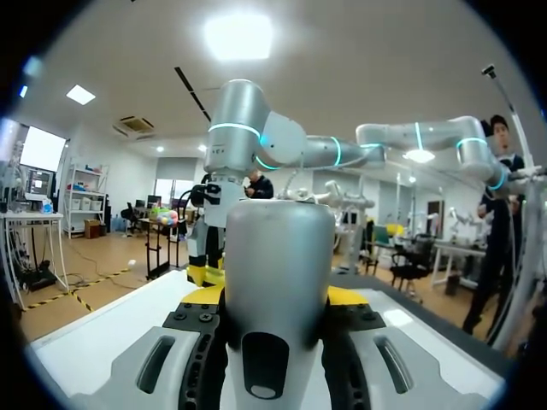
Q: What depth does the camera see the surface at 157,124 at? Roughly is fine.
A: About 2.9 meters.
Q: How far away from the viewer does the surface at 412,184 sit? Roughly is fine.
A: About 4.1 meters.
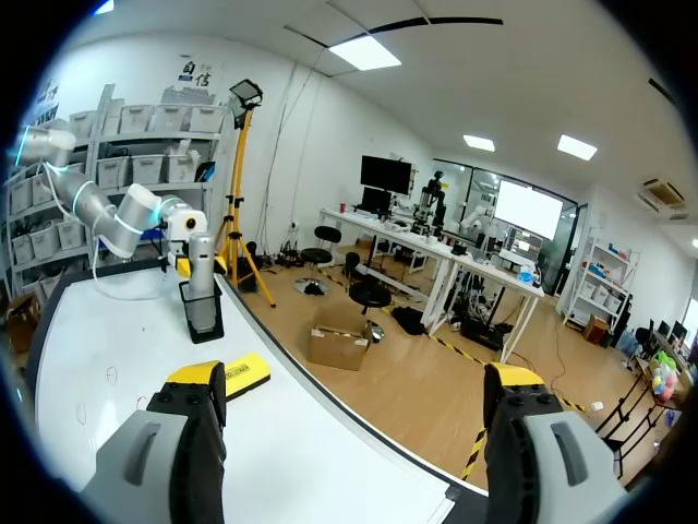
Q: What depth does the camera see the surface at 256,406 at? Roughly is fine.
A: About 0.3 meters.
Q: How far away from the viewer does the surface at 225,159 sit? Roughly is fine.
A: About 1.9 meters.
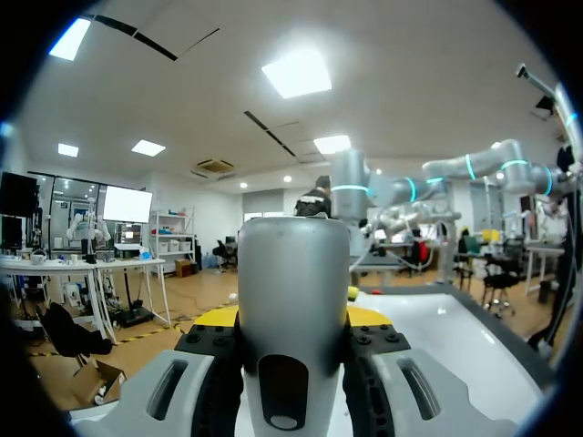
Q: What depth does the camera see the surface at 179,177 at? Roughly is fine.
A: About 4.3 meters.
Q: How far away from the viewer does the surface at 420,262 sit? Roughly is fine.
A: About 3.8 meters.
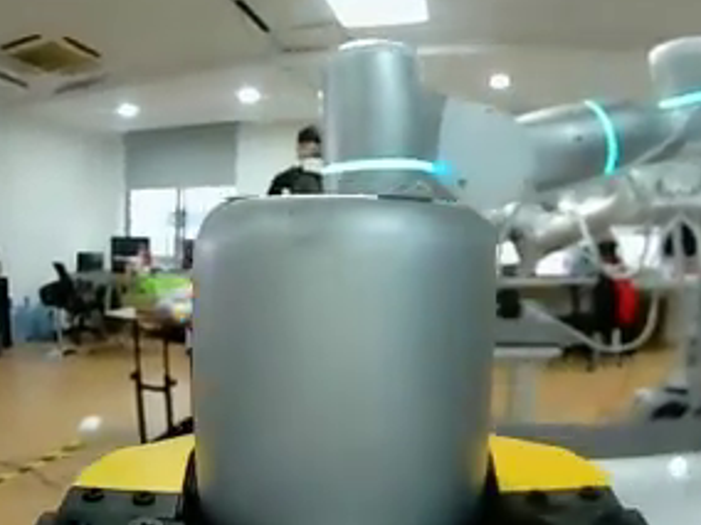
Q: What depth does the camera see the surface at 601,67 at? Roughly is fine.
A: About 3.9 meters.
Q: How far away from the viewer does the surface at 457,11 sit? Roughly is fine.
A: About 3.2 meters.
